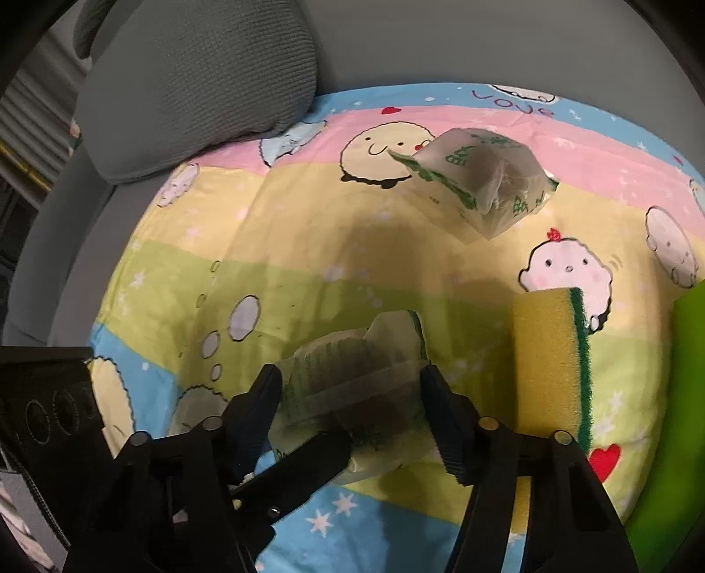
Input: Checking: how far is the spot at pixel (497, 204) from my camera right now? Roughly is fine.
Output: Looks like 11 cm.
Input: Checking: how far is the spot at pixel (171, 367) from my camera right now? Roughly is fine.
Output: Looks like 22 cm.
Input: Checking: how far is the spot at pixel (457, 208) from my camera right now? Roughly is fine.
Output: Looks like 13 cm.
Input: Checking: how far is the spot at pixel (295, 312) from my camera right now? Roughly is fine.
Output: Looks like 18 cm.
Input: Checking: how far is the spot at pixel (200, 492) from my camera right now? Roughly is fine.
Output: Looks like 5 cm.
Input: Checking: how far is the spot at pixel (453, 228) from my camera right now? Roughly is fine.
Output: Looks like 17 cm.
